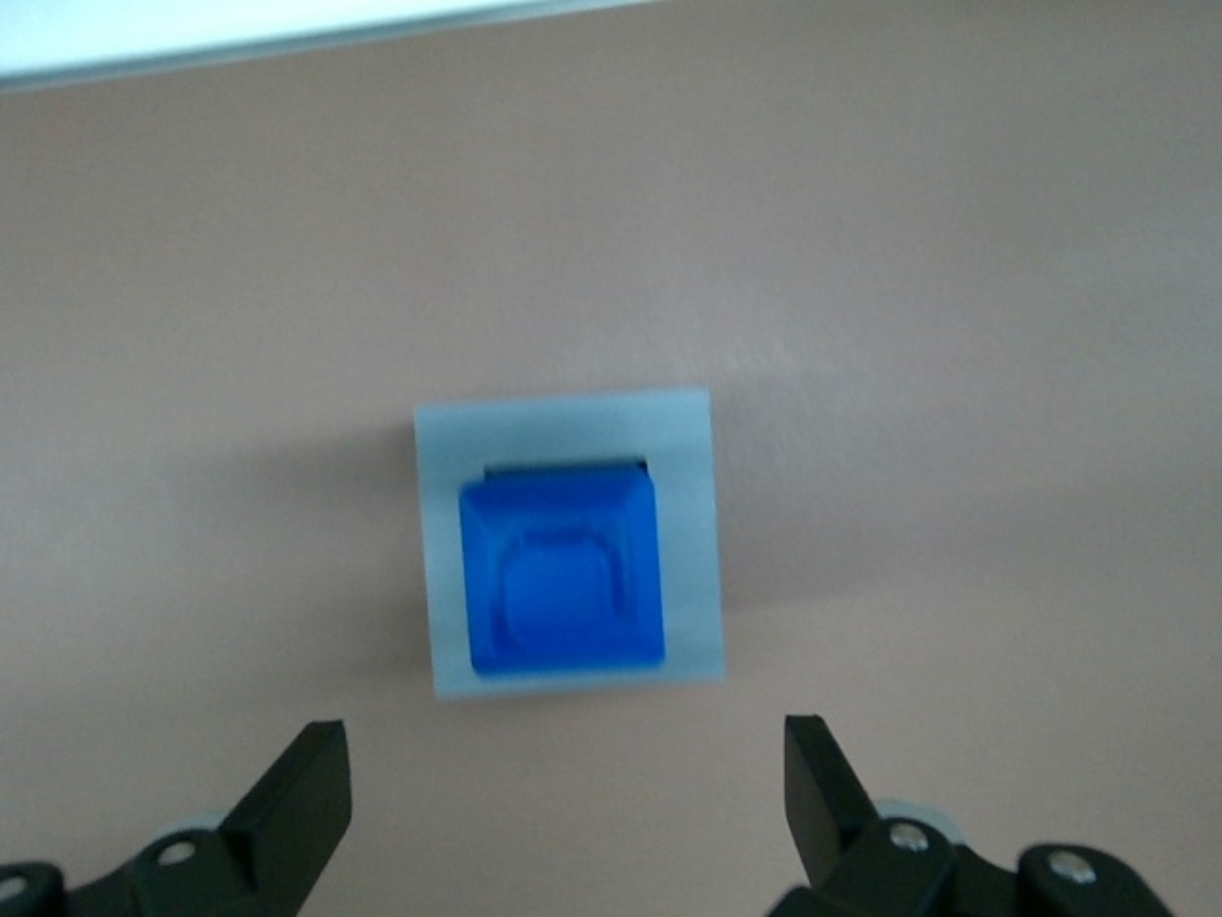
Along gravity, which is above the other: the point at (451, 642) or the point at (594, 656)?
the point at (594, 656)
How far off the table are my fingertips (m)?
0.149 meters
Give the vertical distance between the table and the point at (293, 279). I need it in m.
0.000 meters
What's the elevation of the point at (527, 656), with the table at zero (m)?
0.133 meters
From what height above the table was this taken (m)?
0.303 meters
